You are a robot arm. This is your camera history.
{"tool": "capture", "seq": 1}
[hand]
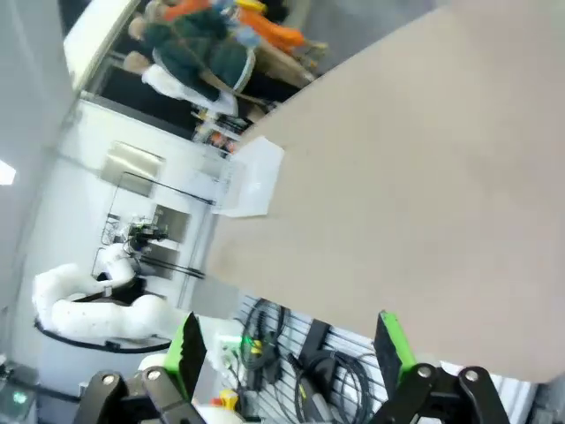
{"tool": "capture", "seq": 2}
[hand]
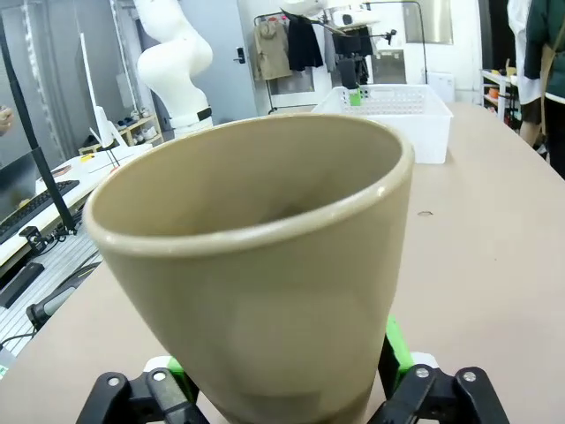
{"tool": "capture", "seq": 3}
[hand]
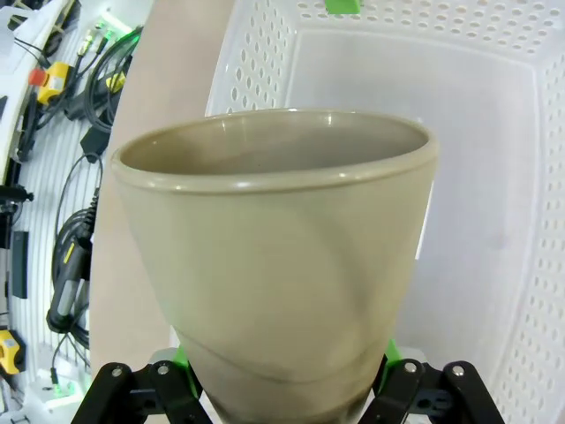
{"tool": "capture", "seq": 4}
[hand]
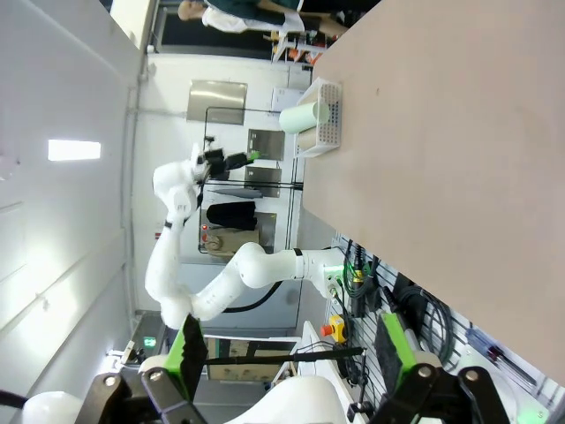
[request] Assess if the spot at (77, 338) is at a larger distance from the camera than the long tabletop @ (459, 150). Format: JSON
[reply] {"estimate": true}
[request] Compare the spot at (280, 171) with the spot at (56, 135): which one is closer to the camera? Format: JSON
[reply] {"estimate": "spot at (56, 135)"}
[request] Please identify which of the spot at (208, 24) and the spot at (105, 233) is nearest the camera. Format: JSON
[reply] {"estimate": "spot at (208, 24)"}
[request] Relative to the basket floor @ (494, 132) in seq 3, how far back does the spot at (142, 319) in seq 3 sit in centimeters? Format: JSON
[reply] {"estimate_cm": 6.6}
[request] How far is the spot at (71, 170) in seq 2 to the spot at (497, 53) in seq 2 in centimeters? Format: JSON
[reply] {"estimate_cm": 435.8}
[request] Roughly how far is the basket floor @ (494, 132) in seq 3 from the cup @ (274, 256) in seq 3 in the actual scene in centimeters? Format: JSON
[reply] {"estimate_cm": 21.3}
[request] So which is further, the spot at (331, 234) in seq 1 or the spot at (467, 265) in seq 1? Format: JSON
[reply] {"estimate": "spot at (331, 234) in seq 1"}
